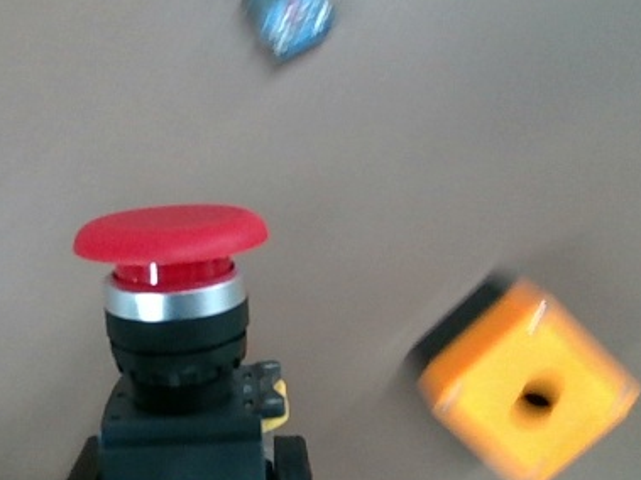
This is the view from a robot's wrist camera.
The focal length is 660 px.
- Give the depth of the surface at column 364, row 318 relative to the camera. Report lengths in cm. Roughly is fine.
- 40 centimetres from the camera.
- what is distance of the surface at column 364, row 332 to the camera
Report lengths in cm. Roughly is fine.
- Approximately 40 centimetres.
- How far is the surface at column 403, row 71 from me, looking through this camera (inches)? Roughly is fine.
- Looks like 15 inches.
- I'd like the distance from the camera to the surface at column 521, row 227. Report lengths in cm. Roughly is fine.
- Approximately 40 centimetres.
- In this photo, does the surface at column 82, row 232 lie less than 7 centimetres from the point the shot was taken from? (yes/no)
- no
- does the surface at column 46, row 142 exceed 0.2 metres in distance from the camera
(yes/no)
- yes
